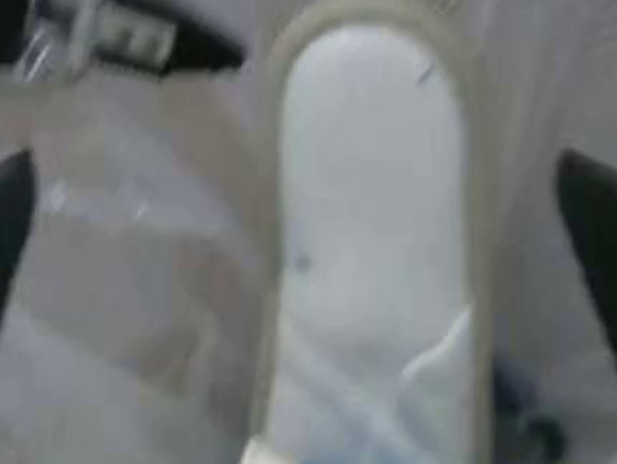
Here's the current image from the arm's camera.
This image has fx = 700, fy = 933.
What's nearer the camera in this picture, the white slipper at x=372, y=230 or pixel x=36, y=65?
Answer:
pixel x=36, y=65
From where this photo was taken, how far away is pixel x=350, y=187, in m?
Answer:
0.252m
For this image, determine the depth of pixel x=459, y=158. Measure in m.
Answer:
0.246m
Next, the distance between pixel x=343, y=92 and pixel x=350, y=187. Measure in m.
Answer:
0.027m
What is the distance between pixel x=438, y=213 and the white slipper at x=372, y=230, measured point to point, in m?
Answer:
0.024m
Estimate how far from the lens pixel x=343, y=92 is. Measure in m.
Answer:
0.239m
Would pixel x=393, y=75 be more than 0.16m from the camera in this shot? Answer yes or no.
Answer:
yes
